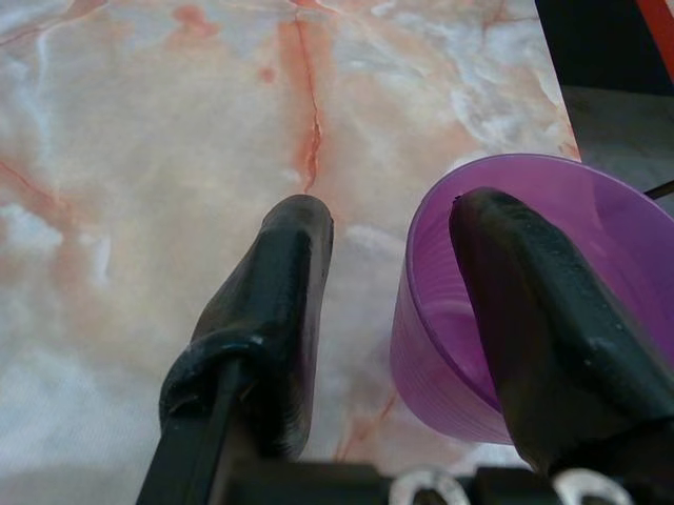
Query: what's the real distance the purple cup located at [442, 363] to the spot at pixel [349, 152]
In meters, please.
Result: 0.151
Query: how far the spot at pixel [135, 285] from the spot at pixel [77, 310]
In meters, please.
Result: 0.022
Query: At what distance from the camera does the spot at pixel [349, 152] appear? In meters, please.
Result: 0.221
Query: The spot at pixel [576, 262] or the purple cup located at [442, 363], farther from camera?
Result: purple cup located at [442, 363]
